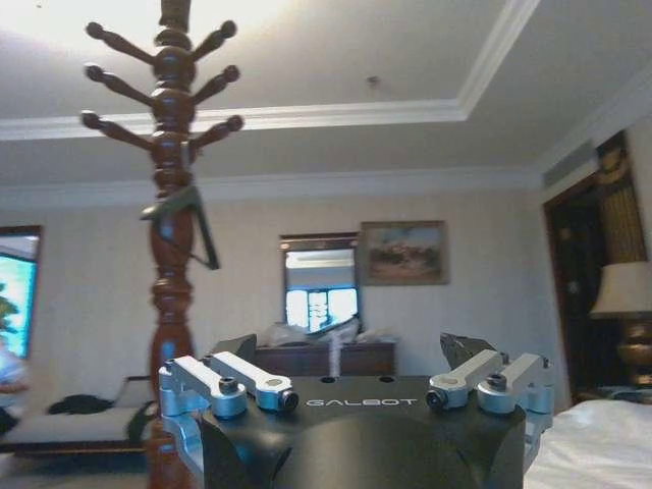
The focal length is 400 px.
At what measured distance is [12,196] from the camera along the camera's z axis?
4.00m

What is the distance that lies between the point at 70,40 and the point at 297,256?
228.9 centimetres

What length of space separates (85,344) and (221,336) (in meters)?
1.29

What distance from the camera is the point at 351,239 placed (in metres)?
3.80

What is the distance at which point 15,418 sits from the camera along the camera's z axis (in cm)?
288.4

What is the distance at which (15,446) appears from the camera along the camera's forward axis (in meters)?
2.81

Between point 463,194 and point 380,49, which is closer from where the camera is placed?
point 380,49

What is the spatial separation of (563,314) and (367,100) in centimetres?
254.3

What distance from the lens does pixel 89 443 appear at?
9.241 ft

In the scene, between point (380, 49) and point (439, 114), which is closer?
point (380, 49)

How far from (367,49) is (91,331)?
11.158 ft

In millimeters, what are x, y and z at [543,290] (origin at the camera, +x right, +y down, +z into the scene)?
(2004, 382, 3711)

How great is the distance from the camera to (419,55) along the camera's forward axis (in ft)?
8.09

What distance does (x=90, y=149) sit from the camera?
3230mm

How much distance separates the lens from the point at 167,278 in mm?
717

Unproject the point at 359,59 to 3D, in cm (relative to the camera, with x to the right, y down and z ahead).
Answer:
(19.4, -118.2, 248.3)

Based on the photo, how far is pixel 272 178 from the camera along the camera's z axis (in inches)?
154.63

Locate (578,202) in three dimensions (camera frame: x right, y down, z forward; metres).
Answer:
(2.134, -0.406, 3.398)

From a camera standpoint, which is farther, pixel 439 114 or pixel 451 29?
pixel 439 114

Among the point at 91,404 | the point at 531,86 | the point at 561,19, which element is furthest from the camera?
the point at 91,404

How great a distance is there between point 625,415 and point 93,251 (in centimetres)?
417.3

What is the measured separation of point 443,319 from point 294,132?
6.919ft

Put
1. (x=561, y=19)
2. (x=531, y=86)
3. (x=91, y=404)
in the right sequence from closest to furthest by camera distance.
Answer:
(x=561, y=19)
(x=531, y=86)
(x=91, y=404)
